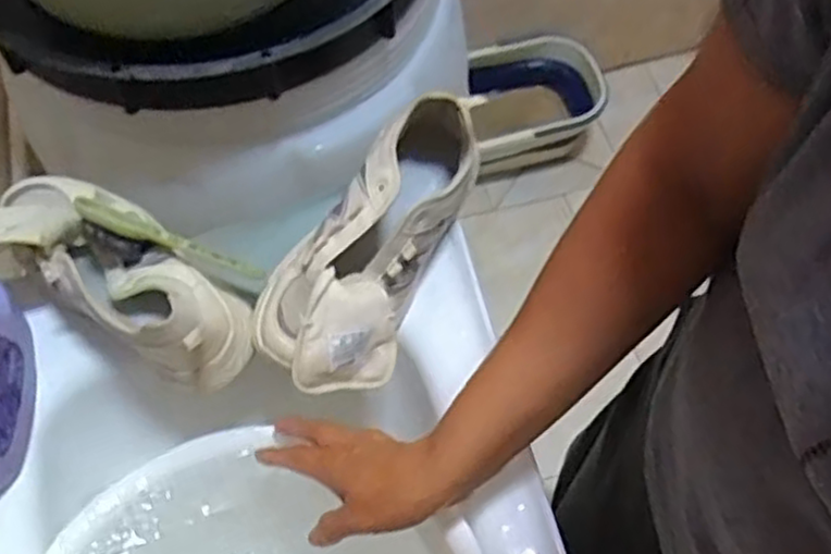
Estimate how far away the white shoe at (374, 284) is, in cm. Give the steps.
Edges: (430, 94), (300, 391)
True size across the line of sight ≈ 24.6 cm
Apparent size = sqrt((430 - 300)^2 + (391 - 94)^2) = 324 px
Focal length ≈ 770 px
Distance = focal length * true size / apparent size = 770 * 24.6 / 324 = 58.5 cm
